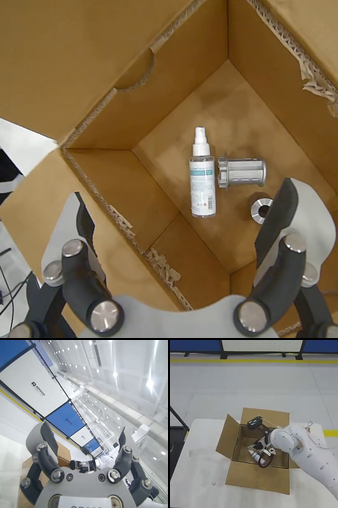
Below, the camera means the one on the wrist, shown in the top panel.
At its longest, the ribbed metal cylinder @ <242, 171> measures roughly 68 mm.
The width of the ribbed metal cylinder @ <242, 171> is 37 mm.
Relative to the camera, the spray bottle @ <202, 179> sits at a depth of 298 mm.
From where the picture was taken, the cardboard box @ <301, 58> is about 156 mm away.
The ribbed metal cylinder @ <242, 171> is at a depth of 282 mm.
